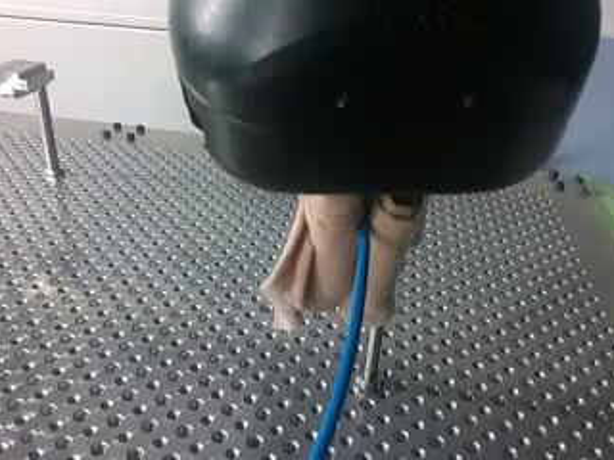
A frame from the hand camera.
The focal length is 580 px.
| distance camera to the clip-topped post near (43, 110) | 22 inches |
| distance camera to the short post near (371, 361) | 14 inches |
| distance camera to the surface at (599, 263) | 20 inches |
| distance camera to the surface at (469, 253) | 20 inches |
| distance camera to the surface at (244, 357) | 15 inches |
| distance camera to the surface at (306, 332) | 16 inches |
